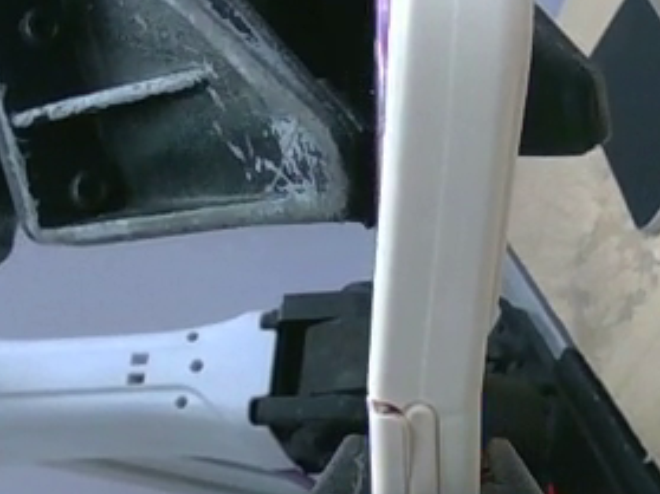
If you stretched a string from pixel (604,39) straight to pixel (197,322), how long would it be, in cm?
36.9
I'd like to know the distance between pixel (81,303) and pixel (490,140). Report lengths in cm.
69.7
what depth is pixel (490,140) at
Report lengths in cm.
9.4
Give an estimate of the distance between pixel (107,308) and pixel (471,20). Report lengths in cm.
70.0
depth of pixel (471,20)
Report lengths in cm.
9.2
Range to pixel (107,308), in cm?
76.8
